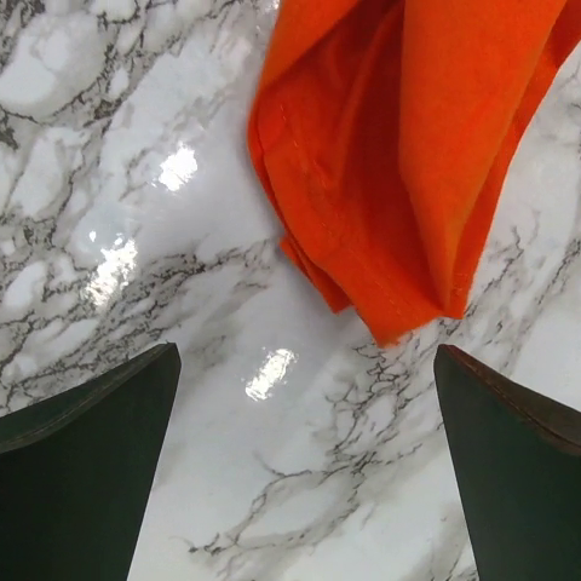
> From where this photo was taken, how far away is the fabric at 375,199? A rough figure will do.
Roughly 17 cm.
> Which side would I find the fabric at 375,199 on relative to my fingers, left or right?
Right.
